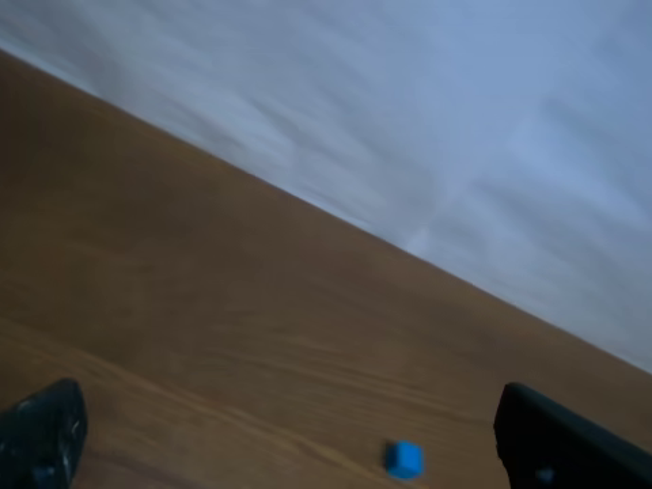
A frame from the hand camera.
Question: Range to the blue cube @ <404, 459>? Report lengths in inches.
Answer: 17.8 inches

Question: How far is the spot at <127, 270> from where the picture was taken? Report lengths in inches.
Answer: 18.3 inches

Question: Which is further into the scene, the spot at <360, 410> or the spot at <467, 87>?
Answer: The spot at <467, 87>

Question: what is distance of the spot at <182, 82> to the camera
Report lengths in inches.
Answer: 24.5 inches

